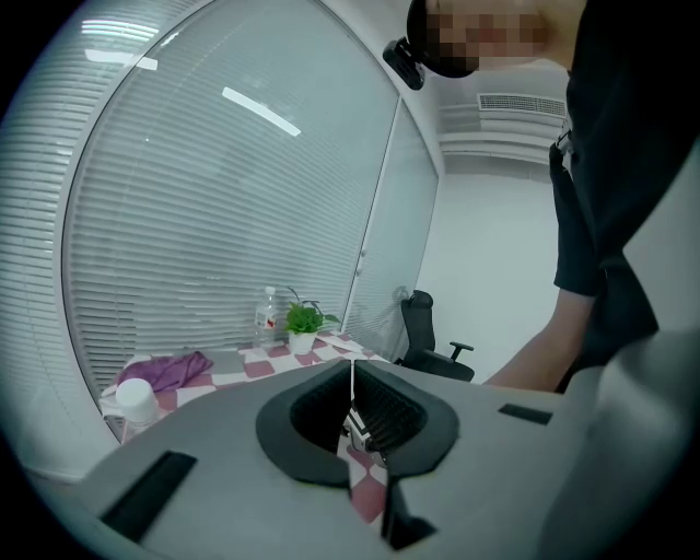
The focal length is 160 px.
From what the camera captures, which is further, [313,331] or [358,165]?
[358,165]

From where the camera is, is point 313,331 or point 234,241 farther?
point 313,331

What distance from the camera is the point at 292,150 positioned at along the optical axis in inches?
18.67

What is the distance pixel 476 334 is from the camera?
144.7 centimetres

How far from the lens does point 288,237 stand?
0.567 meters

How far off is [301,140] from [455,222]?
1823mm

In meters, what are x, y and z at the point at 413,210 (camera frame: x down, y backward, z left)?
(-0.595, -1.336, -0.555)

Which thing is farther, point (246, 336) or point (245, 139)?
point (246, 336)

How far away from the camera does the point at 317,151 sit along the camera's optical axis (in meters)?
0.545

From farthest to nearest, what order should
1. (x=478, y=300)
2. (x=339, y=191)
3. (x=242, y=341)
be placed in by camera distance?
(x=478, y=300)
(x=339, y=191)
(x=242, y=341)

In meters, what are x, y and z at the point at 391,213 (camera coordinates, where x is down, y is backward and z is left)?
(-0.434, -1.052, -0.272)

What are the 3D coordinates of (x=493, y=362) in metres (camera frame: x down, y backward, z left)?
(0.891, -1.301, -1.508)

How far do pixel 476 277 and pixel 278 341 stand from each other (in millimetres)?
1881

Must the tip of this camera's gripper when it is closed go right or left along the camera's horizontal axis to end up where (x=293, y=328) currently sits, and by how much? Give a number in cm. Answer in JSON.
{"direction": "left", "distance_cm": 19.4}

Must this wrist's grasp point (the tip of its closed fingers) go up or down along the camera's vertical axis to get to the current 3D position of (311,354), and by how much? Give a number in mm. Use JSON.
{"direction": "down", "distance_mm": 231}

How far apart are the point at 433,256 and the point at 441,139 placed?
1.431m

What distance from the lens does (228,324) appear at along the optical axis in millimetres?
461

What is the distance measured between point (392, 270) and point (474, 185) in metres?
1.616

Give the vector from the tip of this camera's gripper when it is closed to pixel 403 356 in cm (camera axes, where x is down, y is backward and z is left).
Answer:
(96.2, -187.0, -67.5)

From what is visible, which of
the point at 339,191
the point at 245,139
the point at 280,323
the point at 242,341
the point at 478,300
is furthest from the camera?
the point at 478,300

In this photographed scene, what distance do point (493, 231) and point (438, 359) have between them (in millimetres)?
1482

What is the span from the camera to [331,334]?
0.787m

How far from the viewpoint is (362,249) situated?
2.902 ft

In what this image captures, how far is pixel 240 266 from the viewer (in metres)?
0.464

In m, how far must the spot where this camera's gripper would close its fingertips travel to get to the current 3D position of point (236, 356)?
0.517

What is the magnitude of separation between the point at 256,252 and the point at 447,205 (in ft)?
6.790

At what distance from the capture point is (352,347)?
27.64 inches
